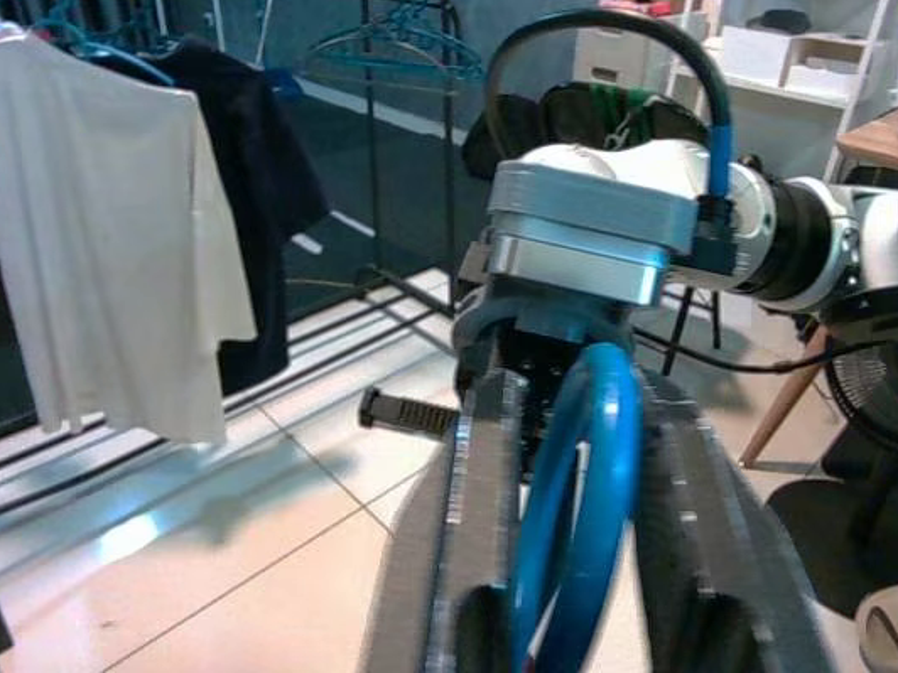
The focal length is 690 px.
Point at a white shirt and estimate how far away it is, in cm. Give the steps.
Pixel: (105, 252)
Edge pixels: (3, 271), (226, 206)
Size in pixels = sqrt((226 - 3)^2 + (271 - 206)^2) = 232 px
Physical size ≈ 36.0 cm
Depth = focal length * physical size / size in pixels = 690 * 36.0 / 232 = 107.1 cm
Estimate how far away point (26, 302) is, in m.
1.052
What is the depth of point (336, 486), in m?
1.292
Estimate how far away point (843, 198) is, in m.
0.380
